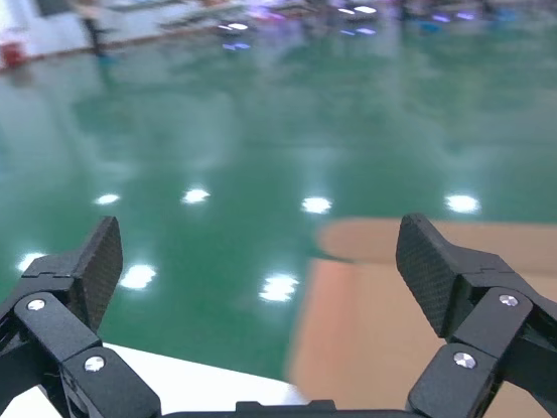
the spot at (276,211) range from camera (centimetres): 206
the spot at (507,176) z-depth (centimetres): 203
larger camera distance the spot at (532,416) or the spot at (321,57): spot at (321,57)
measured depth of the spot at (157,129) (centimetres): 312
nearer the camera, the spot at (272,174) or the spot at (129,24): spot at (272,174)
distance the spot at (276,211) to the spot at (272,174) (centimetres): 34
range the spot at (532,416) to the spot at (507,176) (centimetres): 189
